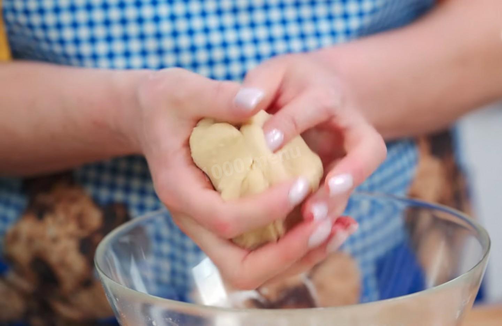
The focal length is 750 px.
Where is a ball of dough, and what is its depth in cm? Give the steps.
Position in the image: (251, 166)
Edge pixels: (197, 126), (313, 190)
Span in pixels = sqrt((313 - 197)**2 + (190 - 126)**2) = 132 px
True span ~ 8.0 cm
Depth = focal length * true span / span in pixels = 750 * 8.0 / 132 = 45.5 cm
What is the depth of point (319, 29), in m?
0.652
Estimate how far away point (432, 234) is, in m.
0.520
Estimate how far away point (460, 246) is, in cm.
48.5
